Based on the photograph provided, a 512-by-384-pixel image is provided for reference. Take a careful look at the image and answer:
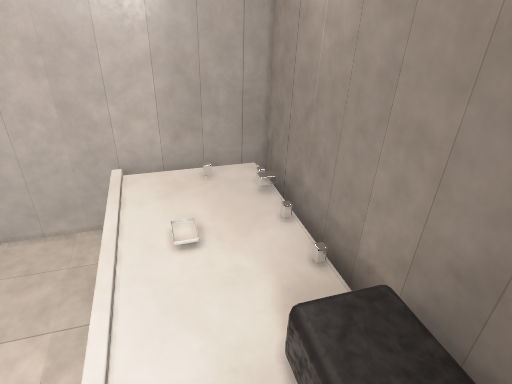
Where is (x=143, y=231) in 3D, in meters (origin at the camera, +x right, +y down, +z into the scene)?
(-0.570, 0.200, 1.675)

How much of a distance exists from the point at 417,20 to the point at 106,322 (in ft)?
4.816

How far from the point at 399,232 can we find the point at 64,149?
2.074 meters

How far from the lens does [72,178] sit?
89.96 inches

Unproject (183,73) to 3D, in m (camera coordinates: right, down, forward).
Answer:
(-0.476, -0.778, 2.172)

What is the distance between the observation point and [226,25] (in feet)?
6.924

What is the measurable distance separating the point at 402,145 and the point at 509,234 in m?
0.452

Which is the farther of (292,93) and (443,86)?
(292,93)

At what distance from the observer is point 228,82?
228.8cm

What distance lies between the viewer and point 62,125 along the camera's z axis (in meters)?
2.105

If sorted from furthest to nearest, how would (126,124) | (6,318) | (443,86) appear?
(126,124), (6,318), (443,86)

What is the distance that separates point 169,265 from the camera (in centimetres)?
146.8

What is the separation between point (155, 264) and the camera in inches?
57.87

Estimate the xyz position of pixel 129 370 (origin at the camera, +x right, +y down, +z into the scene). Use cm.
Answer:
(-40.1, 56.5, 104.7)

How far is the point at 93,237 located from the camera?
8.038 ft

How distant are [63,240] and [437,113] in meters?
2.475

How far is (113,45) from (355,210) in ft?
5.538

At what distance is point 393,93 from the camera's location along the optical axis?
1204mm

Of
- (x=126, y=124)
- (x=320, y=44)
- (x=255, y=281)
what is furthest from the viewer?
(x=126, y=124)

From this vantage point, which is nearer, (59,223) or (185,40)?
(185,40)

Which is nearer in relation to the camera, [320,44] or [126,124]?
[320,44]

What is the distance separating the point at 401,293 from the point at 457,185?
515 millimetres

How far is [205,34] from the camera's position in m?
2.099
